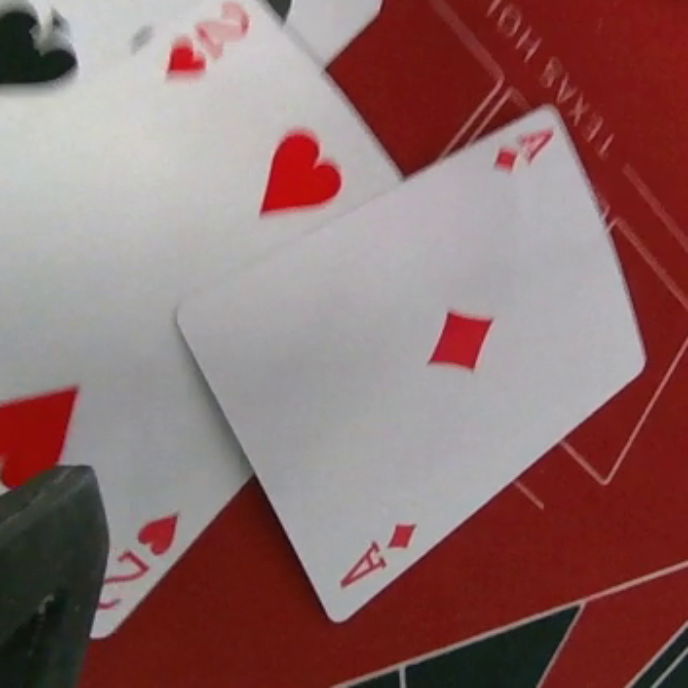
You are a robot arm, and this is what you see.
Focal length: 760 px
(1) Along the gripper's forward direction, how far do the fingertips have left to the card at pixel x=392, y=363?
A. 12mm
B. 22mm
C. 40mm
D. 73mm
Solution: C
